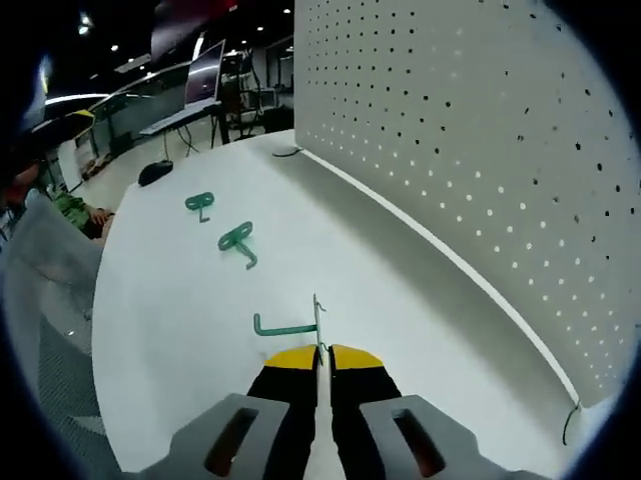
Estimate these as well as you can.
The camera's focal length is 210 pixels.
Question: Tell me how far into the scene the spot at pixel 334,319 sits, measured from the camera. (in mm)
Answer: approximately 163 mm

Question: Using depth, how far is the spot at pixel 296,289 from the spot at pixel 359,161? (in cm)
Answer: approximately 20.4 cm

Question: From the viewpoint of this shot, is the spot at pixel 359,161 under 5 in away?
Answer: no

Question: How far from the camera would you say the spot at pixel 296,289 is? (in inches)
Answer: approximately 7.2 in

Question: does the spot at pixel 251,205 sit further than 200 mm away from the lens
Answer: yes

